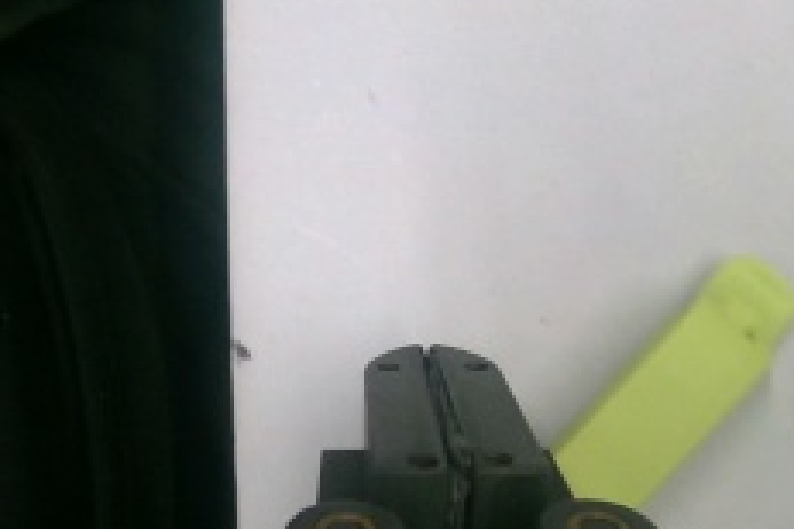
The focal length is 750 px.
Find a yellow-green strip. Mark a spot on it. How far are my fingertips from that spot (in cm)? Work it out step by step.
Where the fingertips would meet: pixel (418, 404), depth ≈ 11.2 cm
Yellow-green strip: pixel (671, 386), depth ≈ 10.9 cm
Ahead = object depth - fingertip depth = 10.9 - 11.2 = -0.3 cm
Right of the fingertips ≈ 3.7 cm
Down from the fingertips ≈ -0.3 cm
Distance = √(ahead² + right² + down²) = √((-0.3)² + 3.7² + (-0.3)²) = 3.7 cm
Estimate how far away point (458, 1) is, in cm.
12.9
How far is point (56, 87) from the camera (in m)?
0.218
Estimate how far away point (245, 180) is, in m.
0.127
